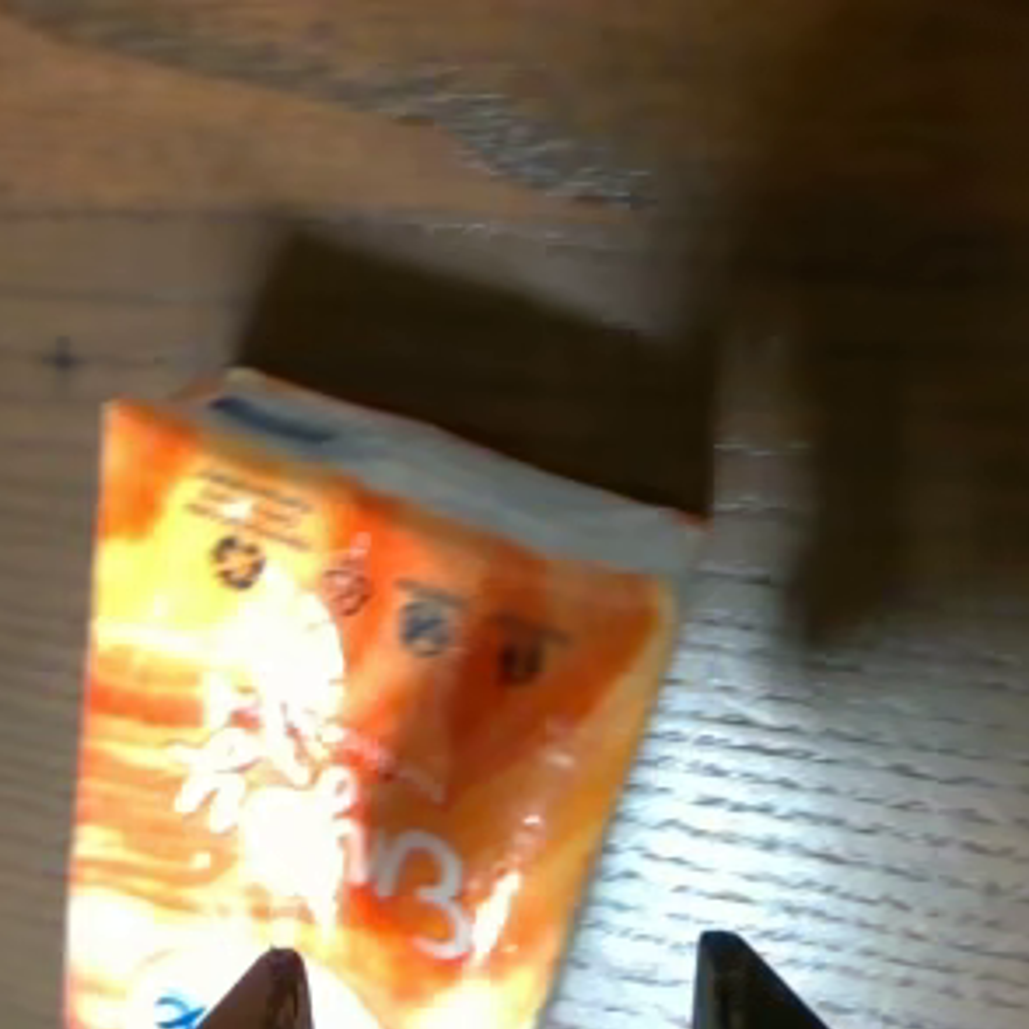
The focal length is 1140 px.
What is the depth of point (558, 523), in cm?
9.4
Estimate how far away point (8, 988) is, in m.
0.165
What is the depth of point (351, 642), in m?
0.093
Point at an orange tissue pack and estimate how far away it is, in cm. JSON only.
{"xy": [386, 607], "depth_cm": 9.1}
